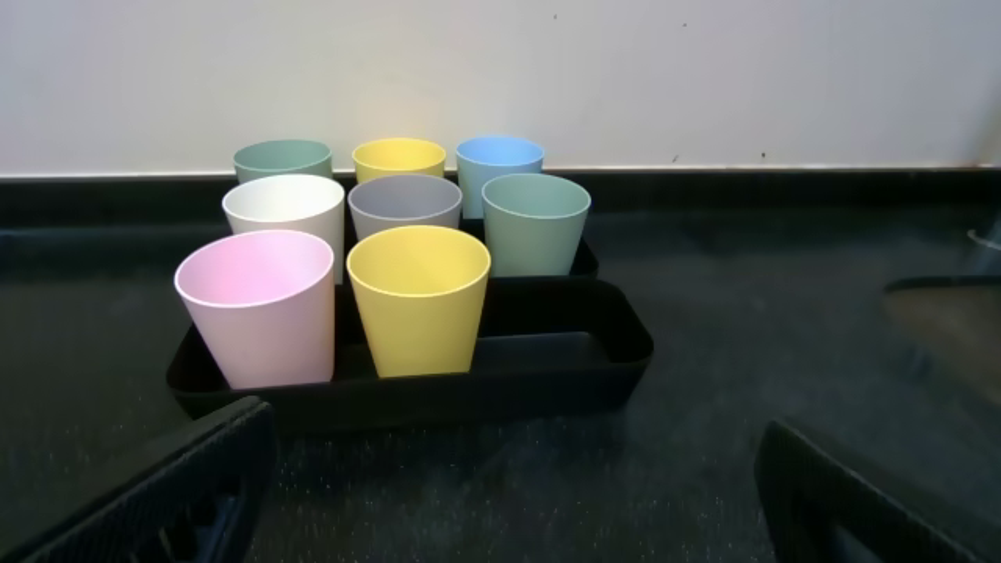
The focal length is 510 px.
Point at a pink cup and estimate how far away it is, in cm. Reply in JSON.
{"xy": [257, 307], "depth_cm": 23.0}
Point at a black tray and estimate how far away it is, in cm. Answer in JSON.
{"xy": [602, 383], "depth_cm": 28.2}
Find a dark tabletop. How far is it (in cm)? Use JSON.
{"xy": [768, 297], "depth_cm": 41.1}
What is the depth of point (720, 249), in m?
0.479
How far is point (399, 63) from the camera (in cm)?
42.5
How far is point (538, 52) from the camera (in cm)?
43.7
